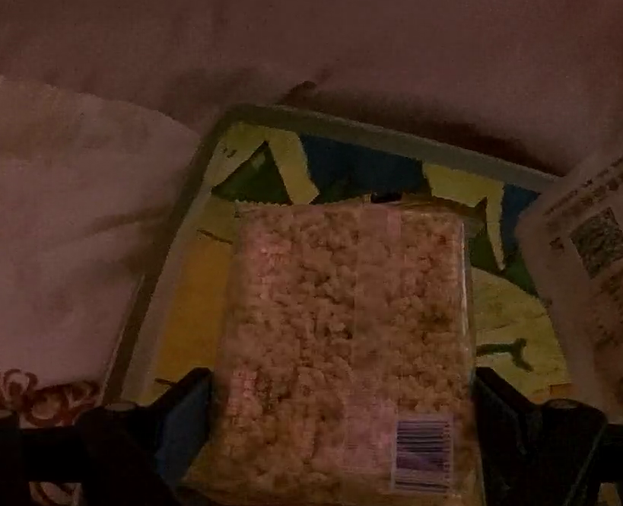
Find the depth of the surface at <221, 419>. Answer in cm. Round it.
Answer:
Close to 14 cm.
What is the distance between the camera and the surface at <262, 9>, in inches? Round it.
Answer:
Close to 16 in.
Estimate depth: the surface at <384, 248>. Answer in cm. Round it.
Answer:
Around 16 cm.
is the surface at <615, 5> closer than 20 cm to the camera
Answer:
No.
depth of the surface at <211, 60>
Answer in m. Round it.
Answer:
I'd say 0.39 m.
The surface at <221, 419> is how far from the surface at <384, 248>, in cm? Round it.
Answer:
They're about 7 cm apart.
